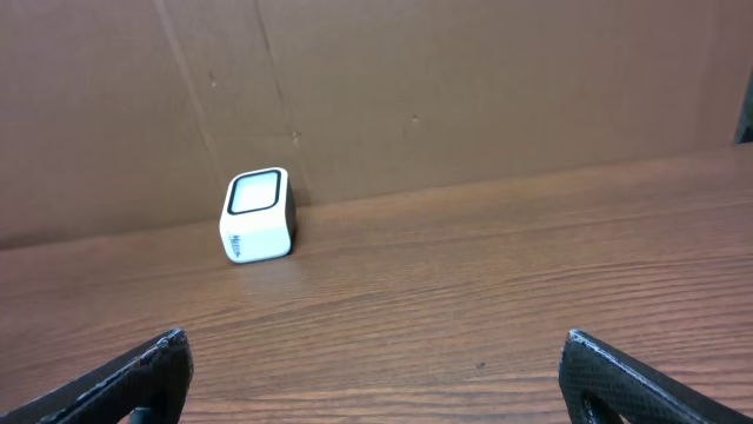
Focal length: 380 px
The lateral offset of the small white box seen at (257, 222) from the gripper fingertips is 6.0 in to the left.
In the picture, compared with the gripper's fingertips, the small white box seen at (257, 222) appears higher.
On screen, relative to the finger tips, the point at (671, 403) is lower.
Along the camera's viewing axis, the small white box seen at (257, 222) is 19.4 in out.
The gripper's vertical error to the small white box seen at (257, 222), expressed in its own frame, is 5.8 in down.
